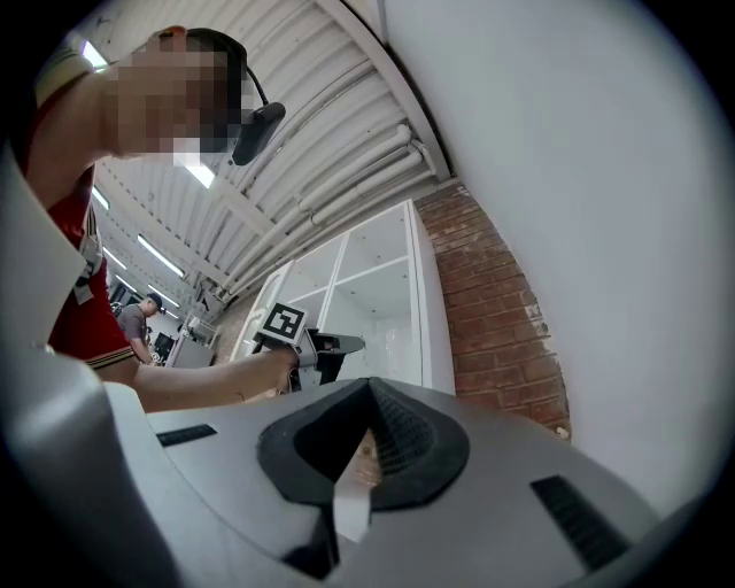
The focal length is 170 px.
* **nearer of pixel (431, 164) and pixel (451, 401):** Pixel (451, 401).
* **sensor-to-pixel (221, 338) distance:** 2.295 m.
* **pixel (237, 188) camera range:** 1.467 m.
* **pixel (399, 153) depth from viewpoint:** 1.133 m.
